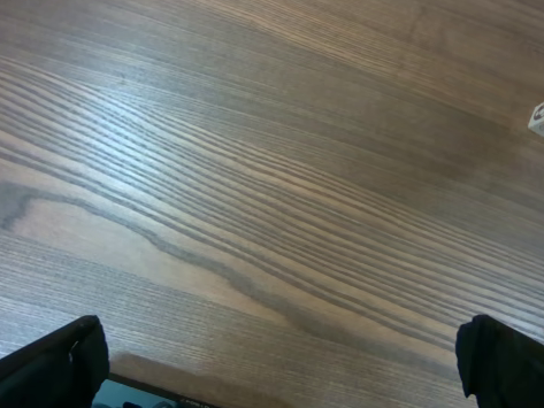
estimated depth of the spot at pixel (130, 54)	14.7 inches.
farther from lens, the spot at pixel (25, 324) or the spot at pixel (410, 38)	The spot at pixel (410, 38).
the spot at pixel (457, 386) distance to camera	13.4 inches.
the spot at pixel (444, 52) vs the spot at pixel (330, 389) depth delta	2.5 inches.
